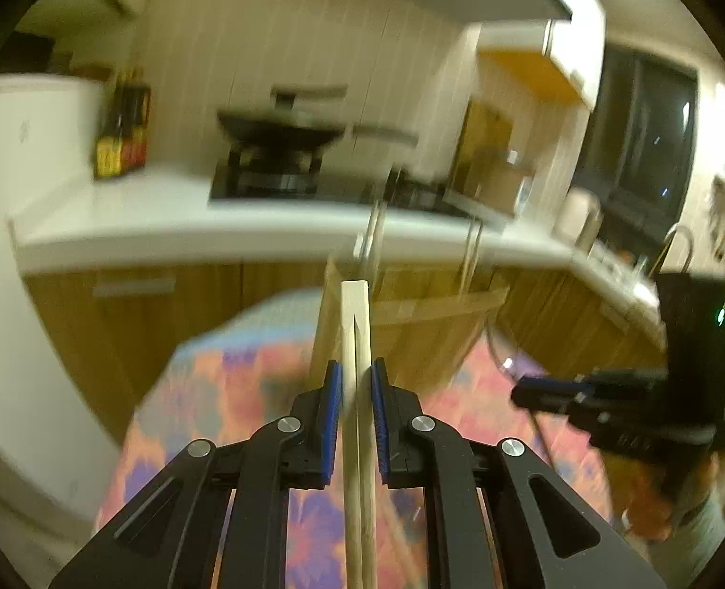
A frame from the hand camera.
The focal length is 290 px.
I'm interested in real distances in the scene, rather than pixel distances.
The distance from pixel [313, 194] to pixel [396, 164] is 639 mm.
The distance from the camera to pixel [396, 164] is 1054 mm.
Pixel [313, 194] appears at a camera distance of 546 mm.
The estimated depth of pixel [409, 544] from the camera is 175 mm.
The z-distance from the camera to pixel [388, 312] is 201 mm.
